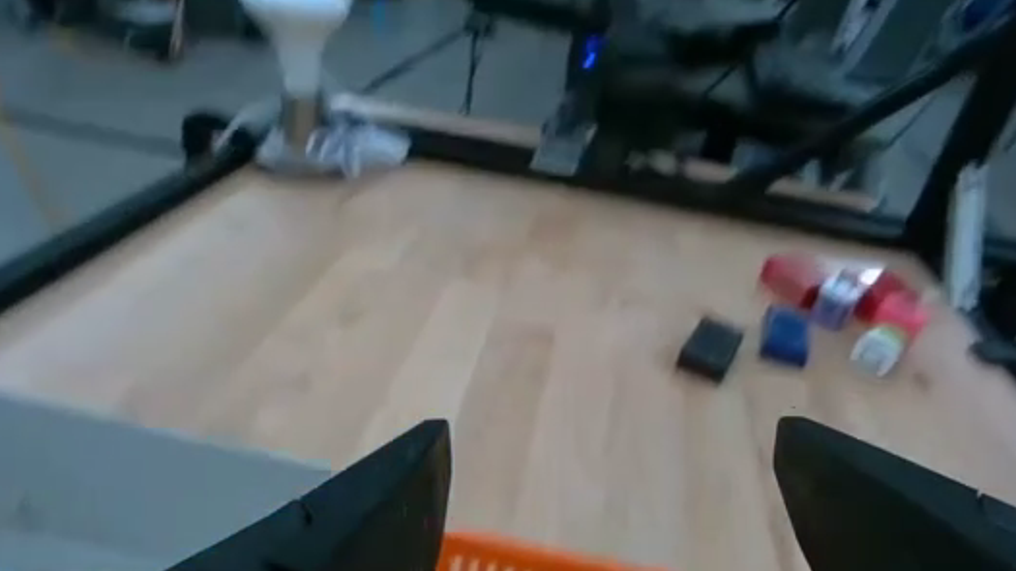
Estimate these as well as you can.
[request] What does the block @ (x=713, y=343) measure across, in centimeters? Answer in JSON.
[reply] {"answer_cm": 3.4}
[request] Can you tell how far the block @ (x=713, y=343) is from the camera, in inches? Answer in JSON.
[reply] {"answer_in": 18.0}
